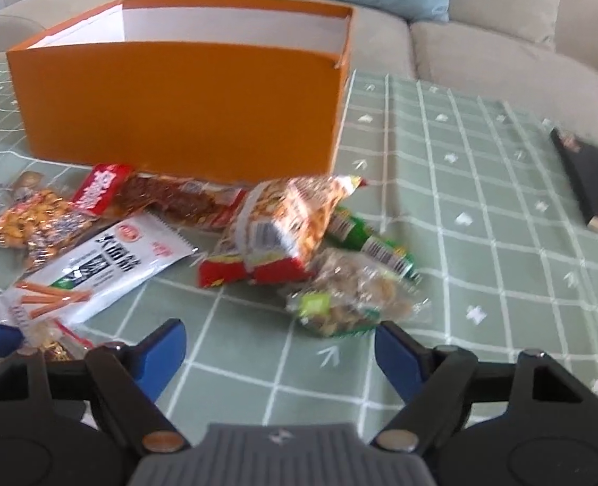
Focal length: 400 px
(1) I need to know: is the spot at pixel (80, 110) nearer the camera than the spot at pixel (320, 56) is?
1) Yes
2) No
Solution: 2
(2) What's the distance to the spot at pixel (284, 207) from the camera position?
1) 0.463 meters
2) 0.213 meters
Solution: 2
(3) Find the distance between the spot at pixel (461, 53) and the camera.
1) 0.304 meters
2) 0.651 meters
Solution: 2
(4) Which is nearer to the camera, would you say: the spot at pixel (500, 296) or the spot at pixel (392, 69)?
1) the spot at pixel (392, 69)
2) the spot at pixel (500, 296)
Solution: 2
(5) Has the spot at pixel (382, 157) got more than 0.29 meters of space between it and the camera?
1) Yes
2) No
Solution: 1
(6) What's the as-the-crow-flies distance from the spot at pixel (500, 296) to the spot at pixel (461, 53)?
1) 0.980 meters
2) 0.586 meters
Solution: 2
